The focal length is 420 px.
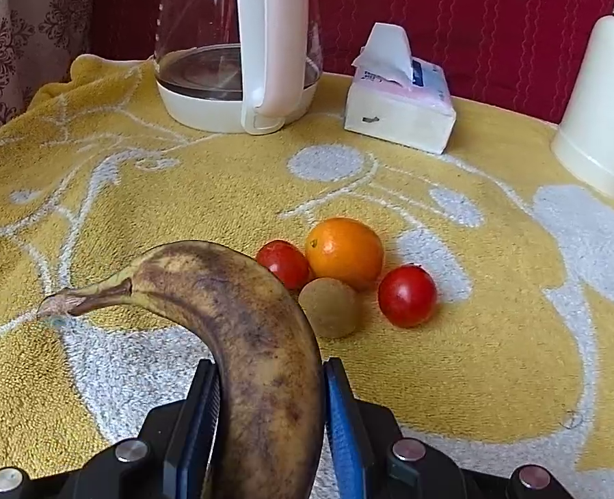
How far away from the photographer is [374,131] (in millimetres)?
351

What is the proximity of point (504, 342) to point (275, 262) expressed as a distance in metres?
0.128

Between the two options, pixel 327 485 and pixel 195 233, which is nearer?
pixel 327 485

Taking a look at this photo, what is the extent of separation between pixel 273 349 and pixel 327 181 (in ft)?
0.629

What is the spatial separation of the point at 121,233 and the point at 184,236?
0.120 feet

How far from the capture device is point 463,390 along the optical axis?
0.179 metres

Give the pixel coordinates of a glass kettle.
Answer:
[240, 16]

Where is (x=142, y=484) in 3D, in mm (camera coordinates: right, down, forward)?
(-31, 46, 68)

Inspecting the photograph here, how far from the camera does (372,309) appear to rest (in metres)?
0.210

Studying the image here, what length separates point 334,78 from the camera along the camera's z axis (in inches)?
16.95

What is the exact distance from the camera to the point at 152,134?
32.0cm

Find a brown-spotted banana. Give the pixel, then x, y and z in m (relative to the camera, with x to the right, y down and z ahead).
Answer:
(251, 394), at (-0.013, 0.036, 0.100)

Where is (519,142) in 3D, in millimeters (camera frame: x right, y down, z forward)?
(232, -116, 406)

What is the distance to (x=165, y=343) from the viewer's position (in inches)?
7.02

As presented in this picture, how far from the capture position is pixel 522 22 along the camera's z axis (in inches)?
28.62

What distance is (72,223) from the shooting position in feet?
0.705

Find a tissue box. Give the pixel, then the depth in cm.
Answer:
(401,98), 32.8 cm

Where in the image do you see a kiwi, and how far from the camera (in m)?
[327,307], 0.183 m

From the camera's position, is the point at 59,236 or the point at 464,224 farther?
the point at 464,224

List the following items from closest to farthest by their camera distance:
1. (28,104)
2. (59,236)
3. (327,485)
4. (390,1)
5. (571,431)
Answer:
(327,485)
(571,431)
(59,236)
(28,104)
(390,1)

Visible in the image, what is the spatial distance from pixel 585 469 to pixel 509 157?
1.002 ft
